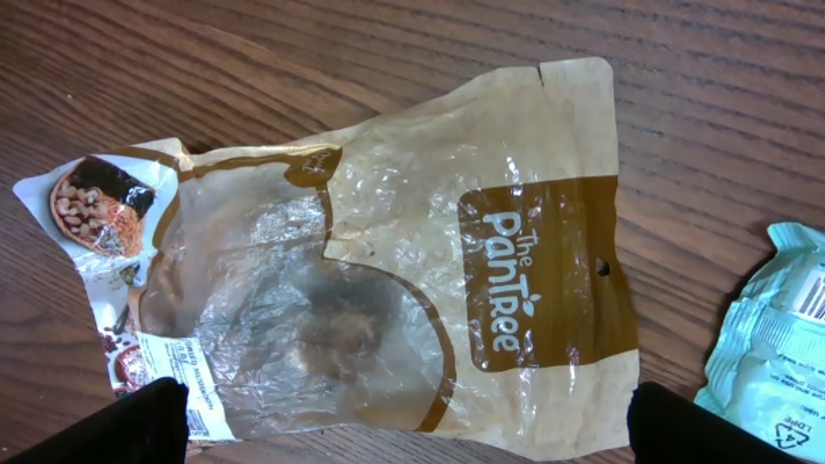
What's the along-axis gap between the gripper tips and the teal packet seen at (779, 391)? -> Approx. 4.3 cm
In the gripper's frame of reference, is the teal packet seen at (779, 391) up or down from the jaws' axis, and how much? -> Down: 3.7 cm
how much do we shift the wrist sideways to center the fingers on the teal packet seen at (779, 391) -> Right: 12.3 cm
